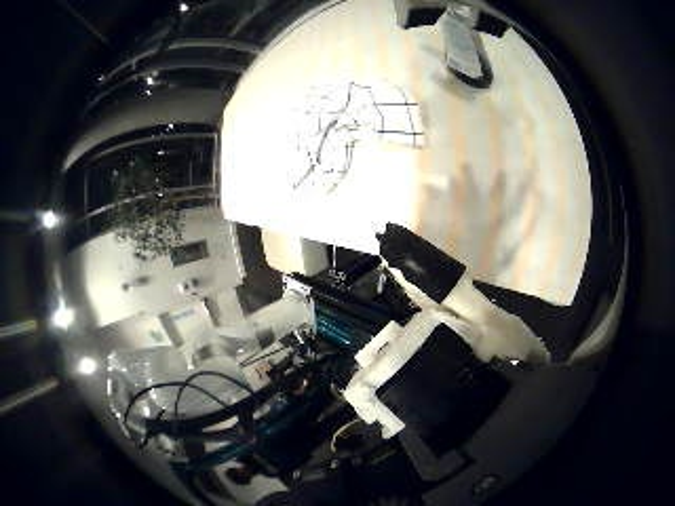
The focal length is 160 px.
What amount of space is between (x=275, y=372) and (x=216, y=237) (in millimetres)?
3075

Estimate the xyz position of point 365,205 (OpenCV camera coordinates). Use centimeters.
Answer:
(6.7, -9.3, 33.0)

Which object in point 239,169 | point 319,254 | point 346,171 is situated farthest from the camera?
point 319,254

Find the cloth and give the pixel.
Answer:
(353, 131)

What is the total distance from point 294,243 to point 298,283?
0.677 m

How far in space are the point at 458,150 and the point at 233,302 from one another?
14.104 ft

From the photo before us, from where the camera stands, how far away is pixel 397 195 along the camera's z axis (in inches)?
11.09

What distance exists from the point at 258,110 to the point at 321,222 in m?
0.648

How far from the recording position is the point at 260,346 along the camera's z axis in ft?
1.087

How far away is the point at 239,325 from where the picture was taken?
326 millimetres

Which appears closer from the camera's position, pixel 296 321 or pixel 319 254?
pixel 296 321

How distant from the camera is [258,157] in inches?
22.88

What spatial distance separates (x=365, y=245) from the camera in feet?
1.151

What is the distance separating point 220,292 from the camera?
2804 mm

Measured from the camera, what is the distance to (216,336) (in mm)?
280

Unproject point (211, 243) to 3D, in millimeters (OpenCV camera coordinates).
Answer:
(-2313, -113, 2583)

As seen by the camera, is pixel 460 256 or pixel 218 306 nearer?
pixel 460 256

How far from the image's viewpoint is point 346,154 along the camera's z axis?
0.309 m
